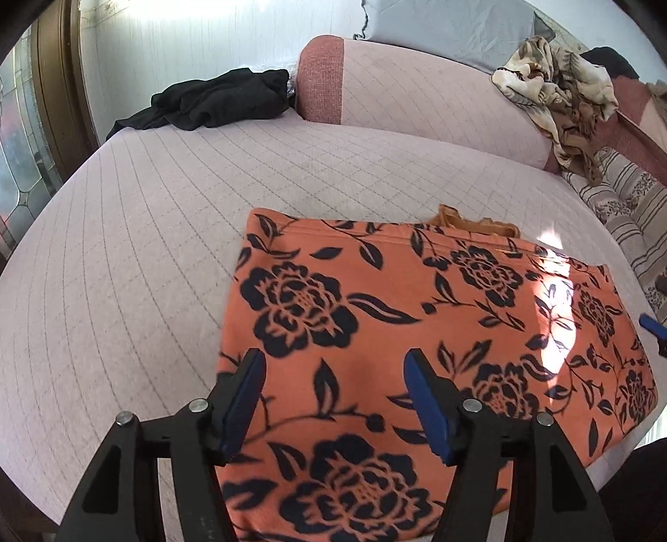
Query: how far the orange garment at (421, 333) from the spot at (159, 120)
Result: It comes to 26.7 in.
Query: Estimate the distance between the camera and the orange garment at (421, 333).
Result: The depth is 6.7 in.
Query: Does the camera see the spot at (159, 120) at a greater distance than the spot at (190, 346)? Answer yes or no.
Result: Yes.
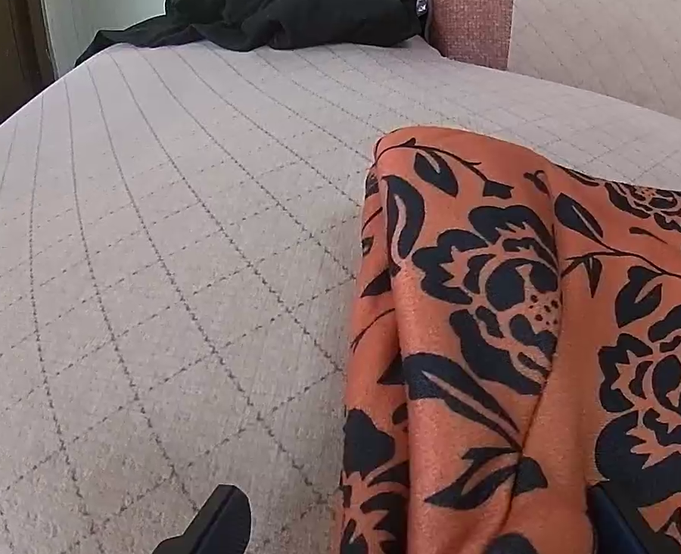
Query: how far the spot at (574, 60) from the quilted bed at (110, 298)
Result: It comes to 23.6 in.
Query: Estimate the distance between the camera and the spot at (177, 132).
Result: The depth is 13.8 in.
Query: Does the camera see the spot at (171, 152) at a greater distance than the quilted bed at (110, 298)? Answer yes or no.
Result: Yes.
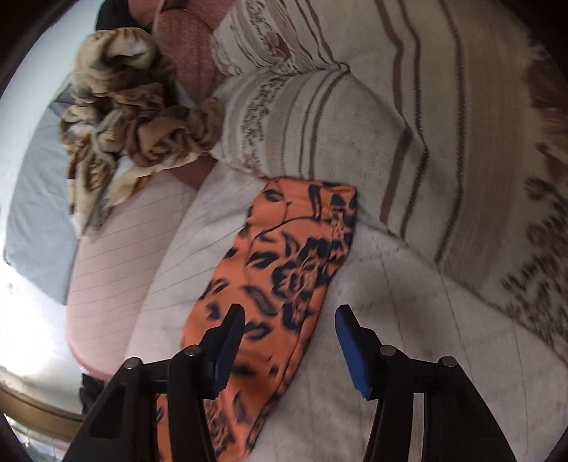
Query: how far the spot at (105, 189) from the spot at (259, 305)
Result: It comes to 17.2 in.
Query: Estimate the distance between the camera and the spot at (105, 189).
Result: The depth is 13.6 in.
Query: Does the camera see the spot at (119, 256) at a greater distance than the spot at (259, 305)? Answer yes or no.
Result: Yes.
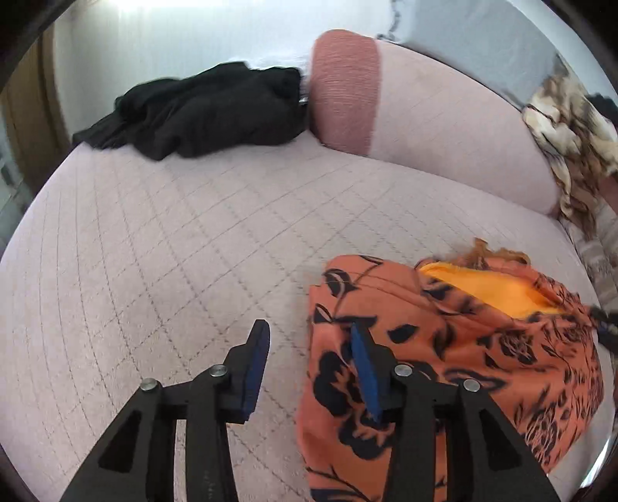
Query: how far the spot at (202, 282) from the pink quilted bed at (155, 251)
Result: It comes to 2.4 in.
Query: Estimate the distance between the camera and the spot at (206, 327).
Result: The depth is 6.0 in.
Query: Does the camera see the black garment at (201, 112) at a greater distance than the pink quilted bed at (155, 251)? Answer yes or no.
Result: Yes.
